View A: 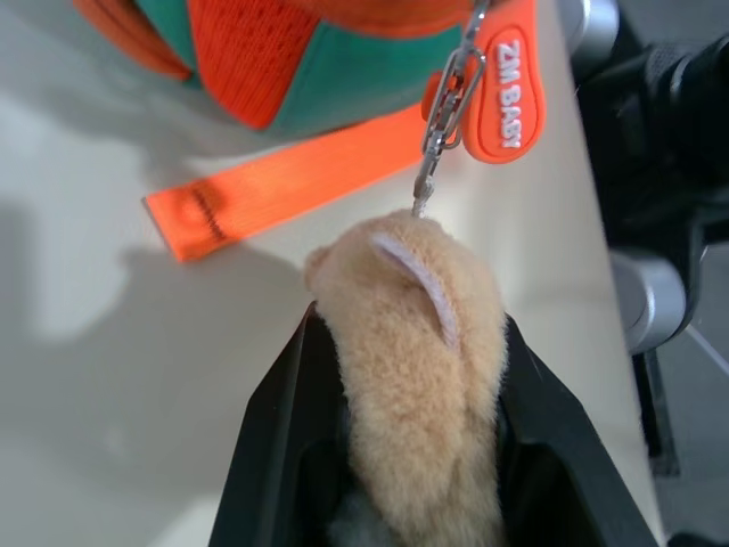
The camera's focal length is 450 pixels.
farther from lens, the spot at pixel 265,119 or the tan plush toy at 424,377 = the spot at pixel 265,119
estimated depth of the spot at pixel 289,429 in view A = 5.8 centimeters
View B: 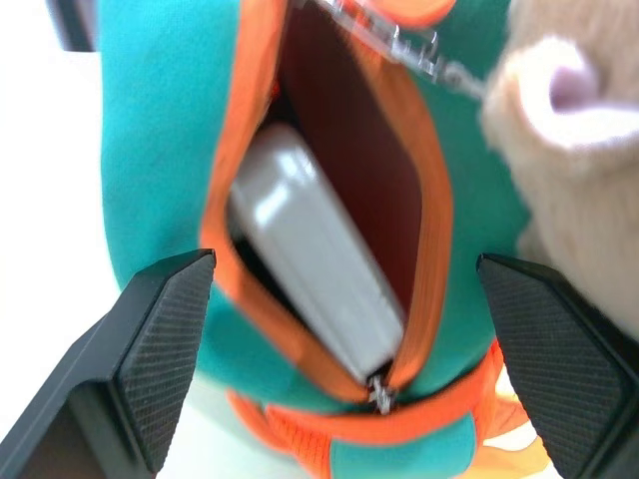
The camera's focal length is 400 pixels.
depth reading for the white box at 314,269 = 10.2 centimeters
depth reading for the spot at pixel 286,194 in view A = 14.0 centimeters
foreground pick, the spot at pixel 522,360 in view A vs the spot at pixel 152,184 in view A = the spot at pixel 522,360 in view A
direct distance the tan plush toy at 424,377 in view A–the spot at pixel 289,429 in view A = 1.9 centimeters
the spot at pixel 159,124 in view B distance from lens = 8.2 centimeters
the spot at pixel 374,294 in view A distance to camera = 6.8 centimeters
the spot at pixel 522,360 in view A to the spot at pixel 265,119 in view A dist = 9.0 centimeters
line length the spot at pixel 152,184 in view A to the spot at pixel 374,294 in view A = 9.3 centimeters
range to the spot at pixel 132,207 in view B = 8.7 centimeters
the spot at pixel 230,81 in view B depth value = 8.0 centimeters
